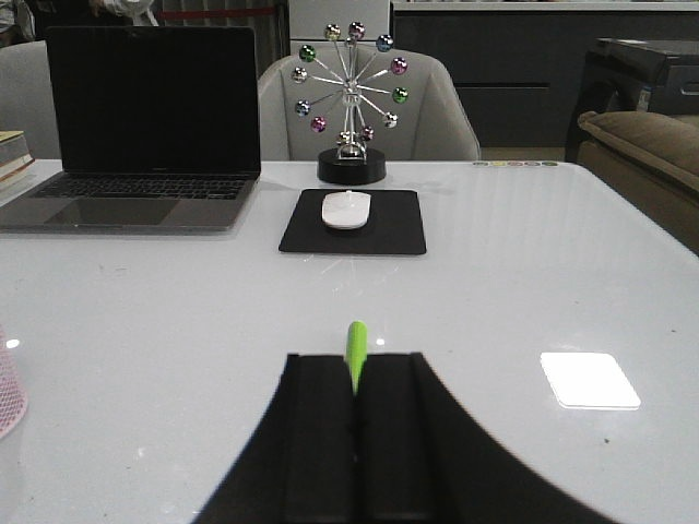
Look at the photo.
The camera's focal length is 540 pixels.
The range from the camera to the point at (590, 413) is 14in.
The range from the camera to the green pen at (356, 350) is 16in.
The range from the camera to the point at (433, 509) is 3in.
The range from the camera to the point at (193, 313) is 19in.
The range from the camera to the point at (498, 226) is 26in.
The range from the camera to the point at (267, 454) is 3in.
